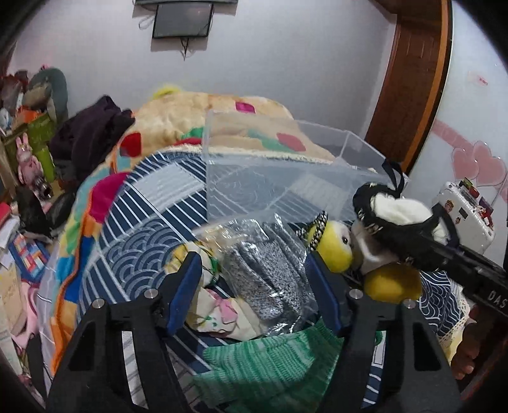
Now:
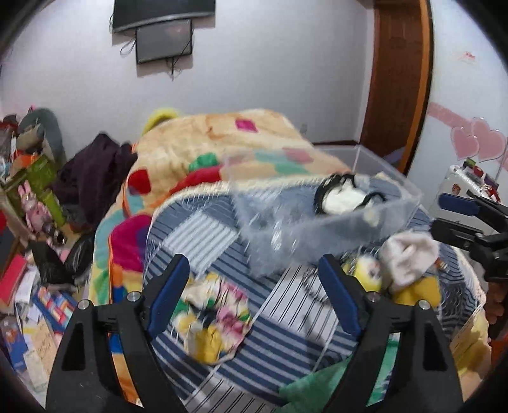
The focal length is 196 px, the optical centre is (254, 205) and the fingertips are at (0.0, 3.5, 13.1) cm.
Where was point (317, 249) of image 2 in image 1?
[281, 210]
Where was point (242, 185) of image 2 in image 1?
[226, 148]
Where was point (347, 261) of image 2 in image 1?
[314, 225]
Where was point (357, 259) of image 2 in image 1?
[326, 222]
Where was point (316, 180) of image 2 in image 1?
[301, 157]
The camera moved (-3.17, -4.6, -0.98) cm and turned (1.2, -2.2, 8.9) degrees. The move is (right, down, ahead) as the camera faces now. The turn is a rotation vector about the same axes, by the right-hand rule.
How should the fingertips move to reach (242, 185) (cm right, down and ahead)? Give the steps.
Same point in image 1: (226, 148)
Lens distortion: small
Without the rotation = (226, 148) rotated by (-1.2, 2.2, -8.9) degrees = (226, 157)
Parallax in y = 157 - 185 = -28 px
Pixels from centre = 157 - 205 = -48 px
Depth = (focal length * move down - pixels from centre * move ahead) / parallax = (196 * (-4.6) - (-48) * (-0.98)) / (-28) = (-901.6 - 47.04) / (-28) = -948.64 / (-28) = 33.9 cm
Right of the camera = (x - centre x) * depth / focal length = (242 - 254) * 33.9 / 196 = -2.1 cm
Down from the camera = (y - centre y) * depth / focal length = (185 - 205) * 33.9 / 196 = -3.5 cm
Offset = (right, down, depth) - fingertips = (-2.1, -3.5, 33.9) - (0.0, 3.5, 13.1) = (-2.1, -7.0, 20.8) cm
Between the fingers? no
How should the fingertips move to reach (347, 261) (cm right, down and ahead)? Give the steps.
Same point in image 1: (314, 225)
Lens distortion: too large to triangulate
Estimated depth: about 17.2 cm
Right of the camera: about 9.2 cm
Down from the camera: about 5.5 cm
Offset = (right, down, depth) - fingertips = (9.2, 5.5, 17.2) - (0.0, 3.5, 13.1) = (9.2, 2.0, 4.1) cm
Between the fingers? no
